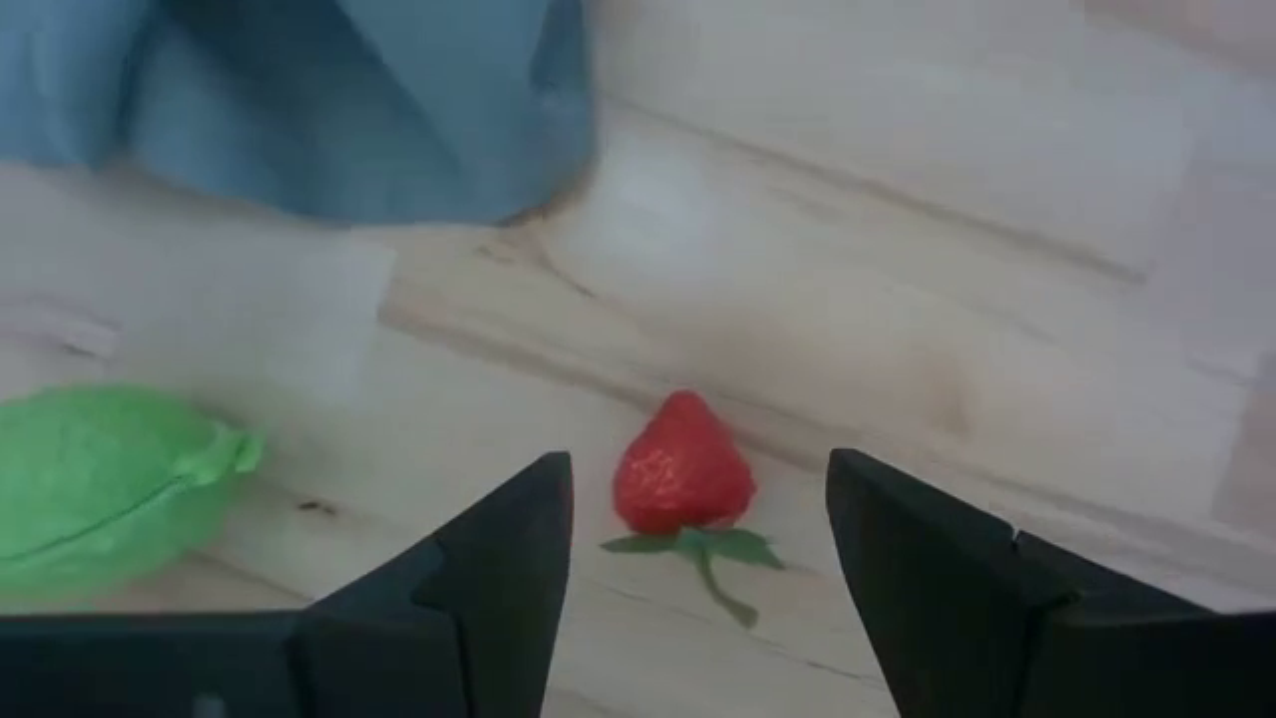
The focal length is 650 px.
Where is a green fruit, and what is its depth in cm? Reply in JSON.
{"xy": [100, 485], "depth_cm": 13.5}
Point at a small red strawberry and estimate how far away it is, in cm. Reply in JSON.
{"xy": [678, 469], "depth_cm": 14.1}
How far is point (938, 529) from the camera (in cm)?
7.4
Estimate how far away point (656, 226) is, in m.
0.17
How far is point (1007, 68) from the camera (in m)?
0.16
